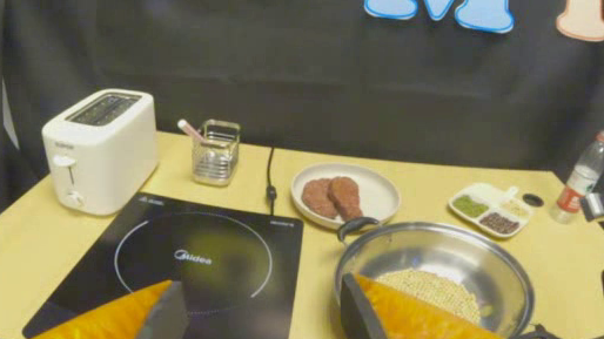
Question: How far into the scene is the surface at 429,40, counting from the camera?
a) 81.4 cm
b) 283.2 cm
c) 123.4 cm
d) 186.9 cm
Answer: a)

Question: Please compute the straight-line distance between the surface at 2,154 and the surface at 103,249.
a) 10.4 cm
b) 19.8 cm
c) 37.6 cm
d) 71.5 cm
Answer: d)

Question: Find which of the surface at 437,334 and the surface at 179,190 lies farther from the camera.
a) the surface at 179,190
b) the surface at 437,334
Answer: a)

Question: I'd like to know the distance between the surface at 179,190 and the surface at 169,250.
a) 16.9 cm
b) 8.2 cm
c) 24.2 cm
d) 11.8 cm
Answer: c)

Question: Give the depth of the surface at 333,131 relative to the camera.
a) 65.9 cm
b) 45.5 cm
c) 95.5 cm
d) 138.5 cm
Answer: c)

